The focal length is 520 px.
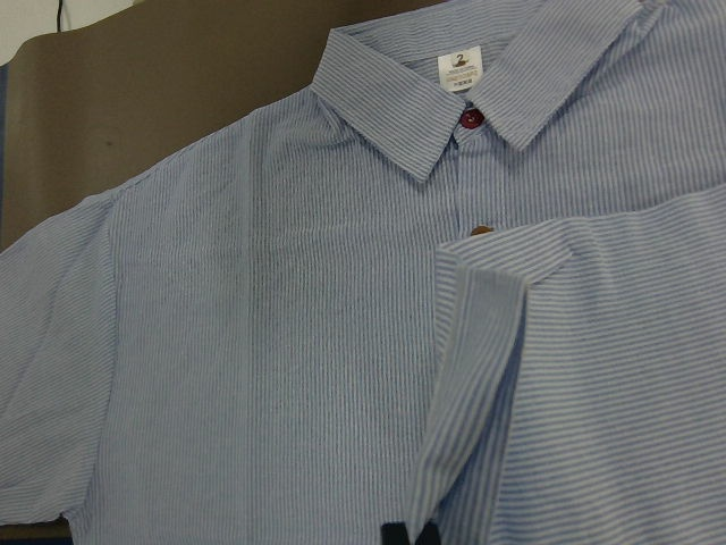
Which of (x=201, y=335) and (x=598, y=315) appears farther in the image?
(x=201, y=335)

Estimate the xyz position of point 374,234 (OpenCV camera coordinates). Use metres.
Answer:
(0.006, -0.021, 0.308)

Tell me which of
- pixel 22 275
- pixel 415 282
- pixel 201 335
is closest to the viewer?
pixel 415 282

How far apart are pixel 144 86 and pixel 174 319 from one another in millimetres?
186

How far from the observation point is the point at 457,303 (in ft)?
0.681

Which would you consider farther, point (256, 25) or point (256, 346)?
point (256, 25)

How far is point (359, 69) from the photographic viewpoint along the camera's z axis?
32.8 cm

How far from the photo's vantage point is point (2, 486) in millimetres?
374

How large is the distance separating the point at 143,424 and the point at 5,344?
15.0 cm

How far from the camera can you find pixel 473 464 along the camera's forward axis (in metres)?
0.171

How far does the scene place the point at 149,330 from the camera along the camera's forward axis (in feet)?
1.167

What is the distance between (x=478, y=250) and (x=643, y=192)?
8.7 cm

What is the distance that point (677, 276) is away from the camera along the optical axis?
248 millimetres

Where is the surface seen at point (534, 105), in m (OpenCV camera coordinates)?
(0.092, -0.090, 0.284)

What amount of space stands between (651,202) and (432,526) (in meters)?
0.191

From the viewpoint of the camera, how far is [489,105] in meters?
0.290

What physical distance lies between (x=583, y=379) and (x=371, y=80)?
0.211 m

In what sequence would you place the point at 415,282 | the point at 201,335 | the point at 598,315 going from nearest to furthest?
the point at 598,315, the point at 415,282, the point at 201,335

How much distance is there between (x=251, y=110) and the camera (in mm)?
362

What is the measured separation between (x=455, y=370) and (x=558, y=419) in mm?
70

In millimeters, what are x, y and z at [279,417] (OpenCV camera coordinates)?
(-49, 85, 306)

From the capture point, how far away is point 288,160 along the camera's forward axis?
0.342 metres

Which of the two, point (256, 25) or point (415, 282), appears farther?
point (256, 25)
